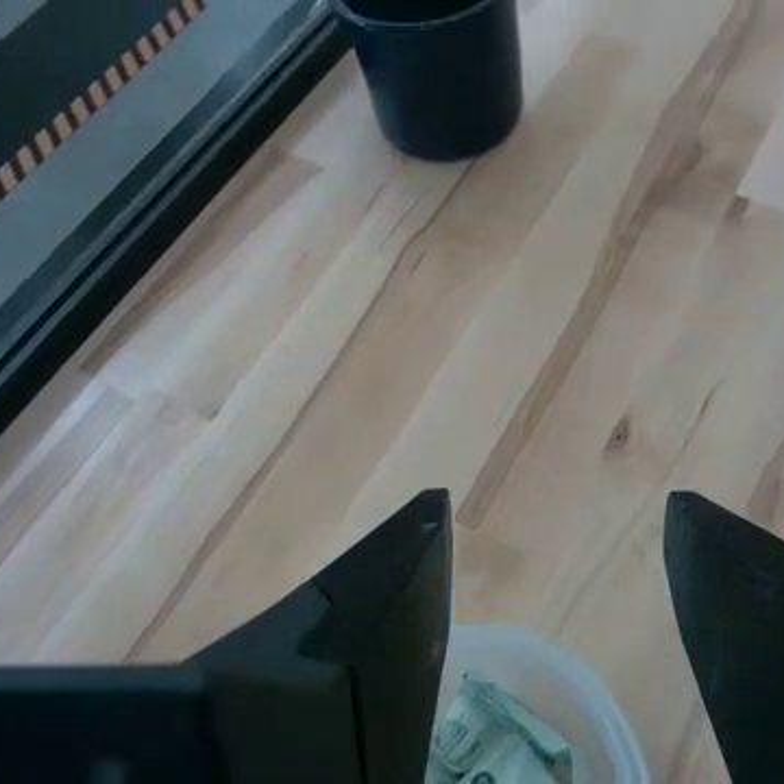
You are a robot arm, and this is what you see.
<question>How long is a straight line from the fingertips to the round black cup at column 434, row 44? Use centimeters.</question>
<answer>30.4 cm</answer>
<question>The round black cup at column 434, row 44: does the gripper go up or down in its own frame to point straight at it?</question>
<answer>up</answer>
